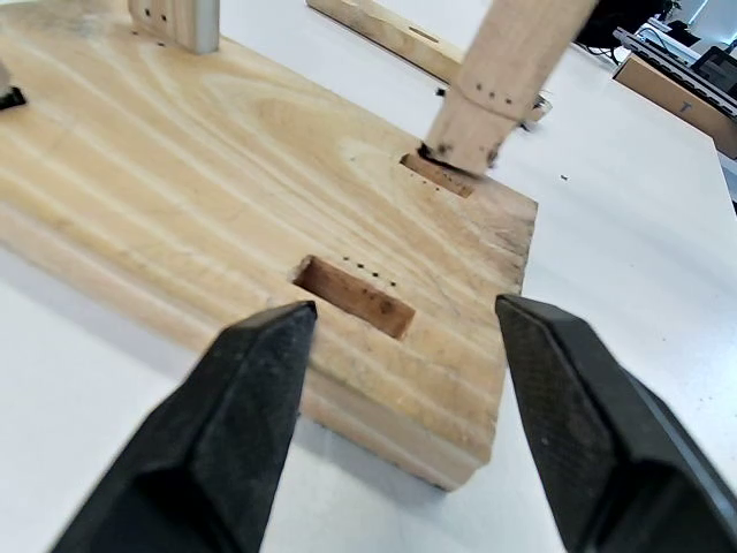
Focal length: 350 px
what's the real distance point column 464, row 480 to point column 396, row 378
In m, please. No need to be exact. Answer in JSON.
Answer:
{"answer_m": 0.04}
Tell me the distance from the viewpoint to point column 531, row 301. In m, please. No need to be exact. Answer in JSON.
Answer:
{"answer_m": 0.09}
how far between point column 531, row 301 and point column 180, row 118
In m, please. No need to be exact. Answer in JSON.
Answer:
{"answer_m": 0.15}
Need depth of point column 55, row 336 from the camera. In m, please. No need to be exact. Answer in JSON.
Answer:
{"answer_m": 0.11}
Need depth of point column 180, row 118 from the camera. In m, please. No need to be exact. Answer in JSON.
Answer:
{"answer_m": 0.14}
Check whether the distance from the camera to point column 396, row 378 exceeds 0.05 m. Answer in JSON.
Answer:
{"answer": true}
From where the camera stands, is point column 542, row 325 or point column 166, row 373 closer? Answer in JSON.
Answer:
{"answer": "point column 542, row 325"}
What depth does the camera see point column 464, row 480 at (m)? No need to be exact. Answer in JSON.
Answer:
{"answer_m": 0.10}
